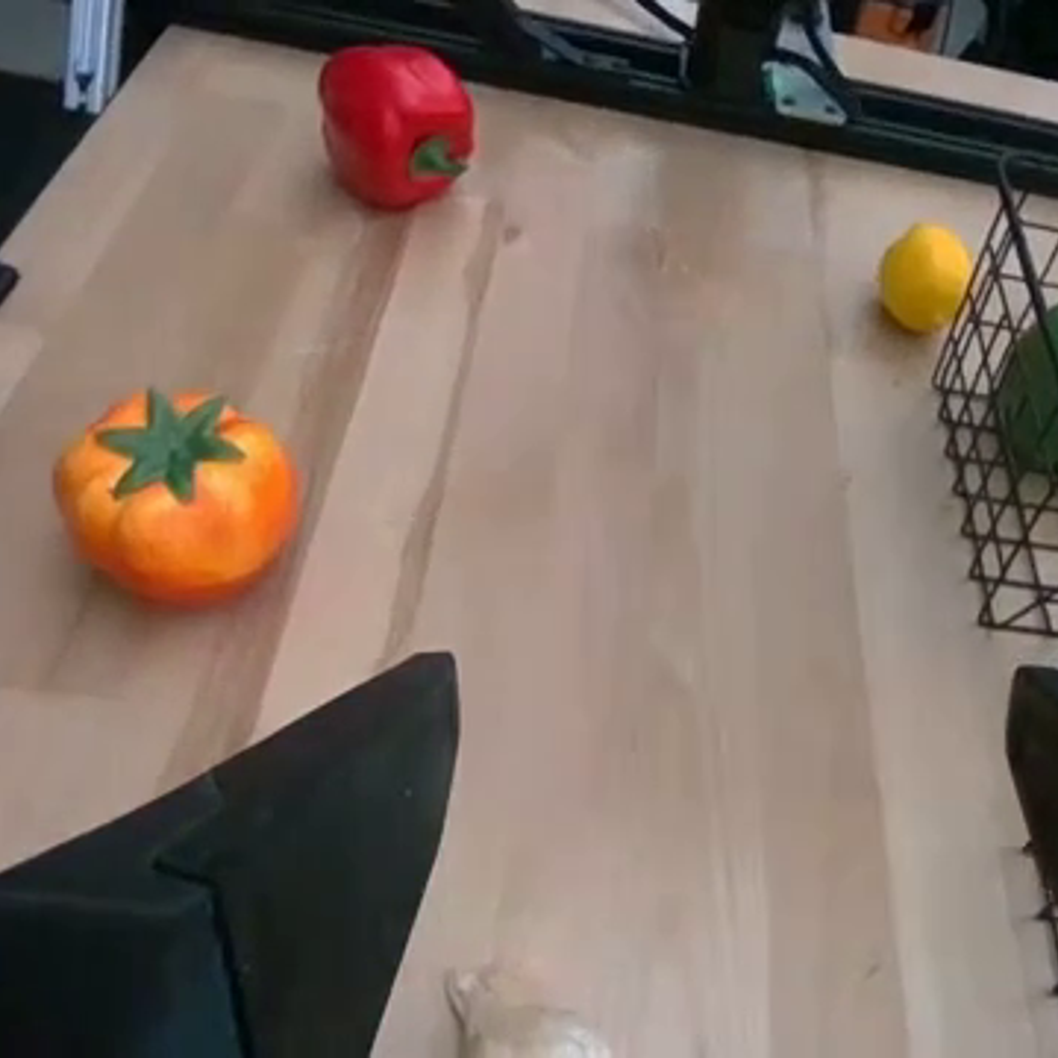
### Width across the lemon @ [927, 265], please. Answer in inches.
2.1

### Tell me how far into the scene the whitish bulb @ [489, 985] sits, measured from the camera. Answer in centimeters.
30.2

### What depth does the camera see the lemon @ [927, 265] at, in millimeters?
522

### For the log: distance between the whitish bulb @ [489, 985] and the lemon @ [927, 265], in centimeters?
41.8

